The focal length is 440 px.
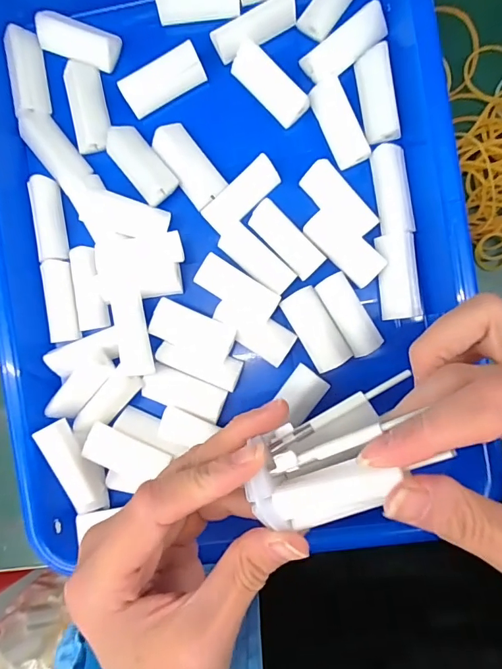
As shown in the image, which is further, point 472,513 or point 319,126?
point 319,126

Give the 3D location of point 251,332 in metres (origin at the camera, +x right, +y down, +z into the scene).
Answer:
(0.001, -0.001, 0.237)

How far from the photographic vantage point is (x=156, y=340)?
239 mm

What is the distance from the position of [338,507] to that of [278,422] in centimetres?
3.8

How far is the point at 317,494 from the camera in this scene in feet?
0.509

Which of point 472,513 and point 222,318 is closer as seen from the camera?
point 472,513

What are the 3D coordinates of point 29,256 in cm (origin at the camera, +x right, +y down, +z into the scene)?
(-12.5, -4.4, 24.7)

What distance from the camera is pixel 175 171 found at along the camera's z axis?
0.241 meters

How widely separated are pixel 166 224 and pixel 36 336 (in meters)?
0.096

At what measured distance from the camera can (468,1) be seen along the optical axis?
10.62 inches

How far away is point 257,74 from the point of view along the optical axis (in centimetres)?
23.3

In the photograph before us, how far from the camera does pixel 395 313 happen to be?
23.5 centimetres

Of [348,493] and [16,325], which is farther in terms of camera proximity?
[16,325]

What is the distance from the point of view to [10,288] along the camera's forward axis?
0.239 metres

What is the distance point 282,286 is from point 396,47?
138 mm

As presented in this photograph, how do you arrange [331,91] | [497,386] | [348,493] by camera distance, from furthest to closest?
[331,91] > [348,493] > [497,386]

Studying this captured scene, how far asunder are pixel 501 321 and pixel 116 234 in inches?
7.38

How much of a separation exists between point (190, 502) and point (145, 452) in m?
0.094

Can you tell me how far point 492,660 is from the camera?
0.172 m

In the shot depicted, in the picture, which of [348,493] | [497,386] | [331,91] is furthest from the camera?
[331,91]

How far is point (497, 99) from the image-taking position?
0.784 ft

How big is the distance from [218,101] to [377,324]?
15.3 cm

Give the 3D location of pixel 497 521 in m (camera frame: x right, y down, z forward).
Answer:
(0.075, 0.057, 0.134)
